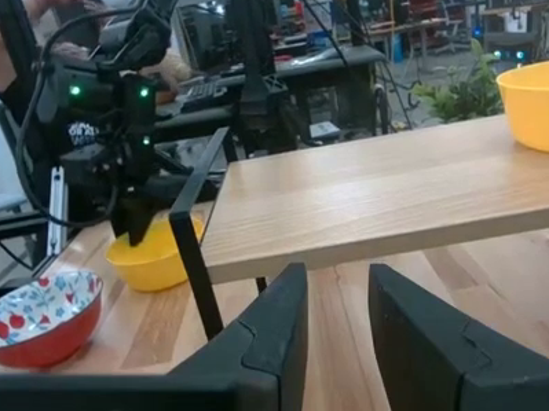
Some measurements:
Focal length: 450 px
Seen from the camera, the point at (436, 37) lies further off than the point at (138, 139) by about 3.045 metres.
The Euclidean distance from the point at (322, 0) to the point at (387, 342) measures 1.594 metres.
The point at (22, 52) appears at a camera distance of 0.685 metres.
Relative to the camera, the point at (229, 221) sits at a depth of 0.295 metres.
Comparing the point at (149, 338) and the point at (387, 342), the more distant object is the point at (149, 338).
